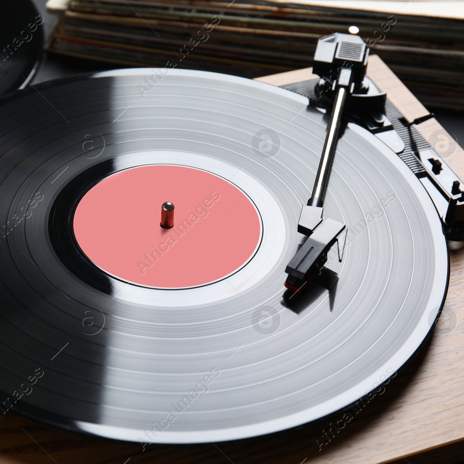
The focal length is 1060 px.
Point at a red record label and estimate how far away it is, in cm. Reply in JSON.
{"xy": [173, 249], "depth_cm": 56.6}
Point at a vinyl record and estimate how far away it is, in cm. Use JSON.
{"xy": [211, 289], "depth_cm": 54.1}
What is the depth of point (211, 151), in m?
0.61
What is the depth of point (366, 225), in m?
0.56
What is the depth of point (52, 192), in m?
0.58
